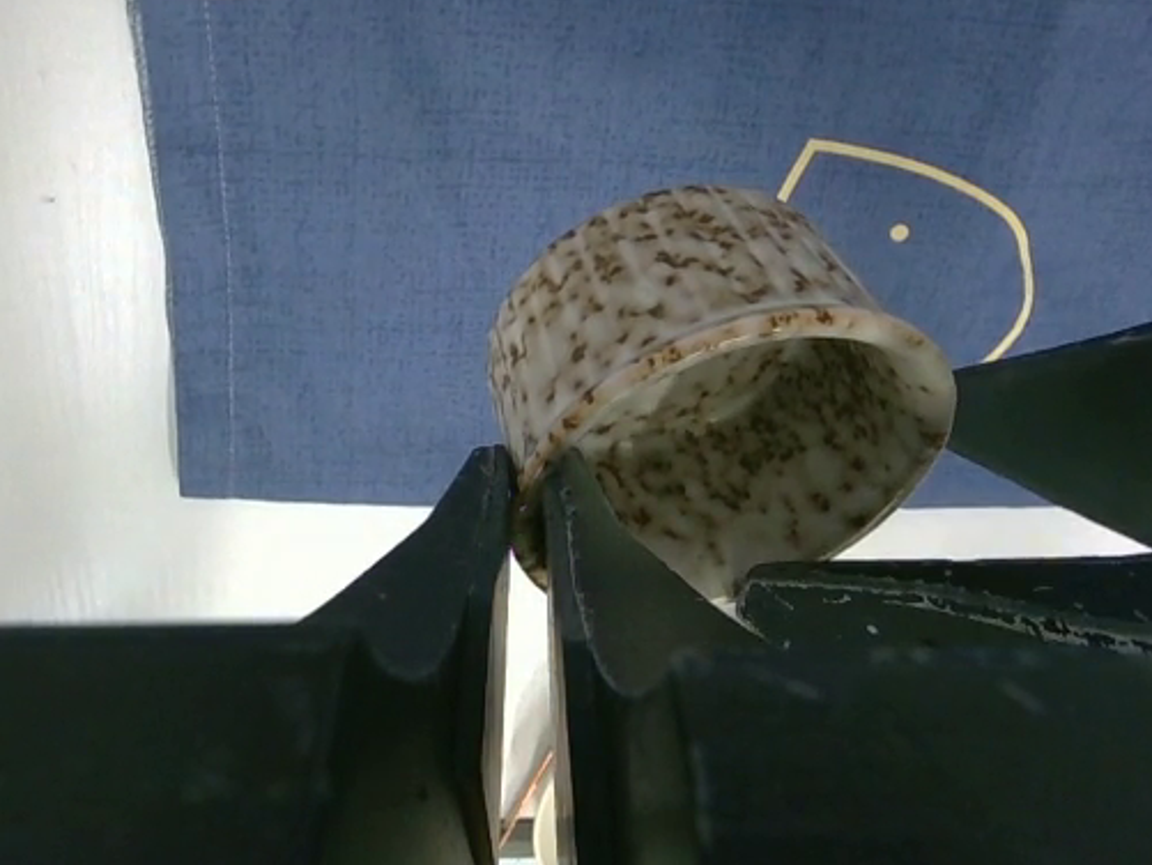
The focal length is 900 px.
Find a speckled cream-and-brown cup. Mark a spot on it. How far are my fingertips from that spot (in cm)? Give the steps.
Where the fingertips would meet: pixel (528, 467), depth ≈ 14.9 cm
Speckled cream-and-brown cup: pixel (748, 408), depth ≈ 17.7 cm
Ahead = object depth − fingertip depth = 17.7 − 14.9 = 2.8 cm
Right of the fingertips ≈ 4.3 cm
Down from the fingertips ≈ -0.8 cm
Total distance = √(ahead² + right² + down²) = √(2.8² + 4.3² + (-0.8)²) = 5.2 cm
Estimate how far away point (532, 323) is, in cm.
14.0
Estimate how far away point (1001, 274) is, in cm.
33.7
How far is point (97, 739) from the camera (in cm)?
3.2
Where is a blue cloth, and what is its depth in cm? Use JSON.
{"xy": [518, 14], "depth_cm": 28.0}
